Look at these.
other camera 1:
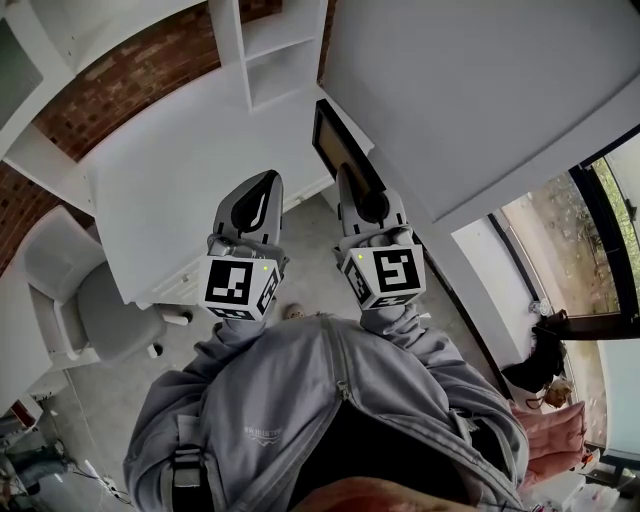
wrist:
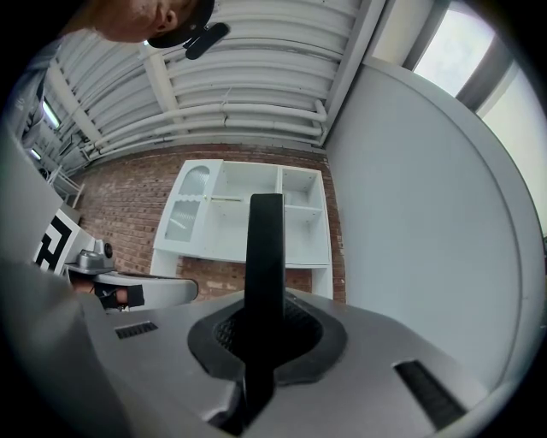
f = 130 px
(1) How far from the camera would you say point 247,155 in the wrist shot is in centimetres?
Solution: 128.4 cm or so.
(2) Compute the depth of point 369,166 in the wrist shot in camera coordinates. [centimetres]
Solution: Somewhere near 75.5 cm.
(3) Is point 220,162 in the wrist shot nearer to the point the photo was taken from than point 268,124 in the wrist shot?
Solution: Yep.
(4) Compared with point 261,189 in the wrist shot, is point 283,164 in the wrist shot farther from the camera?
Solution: Yep.
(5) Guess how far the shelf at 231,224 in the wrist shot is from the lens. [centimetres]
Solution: 91.8 cm from the camera.
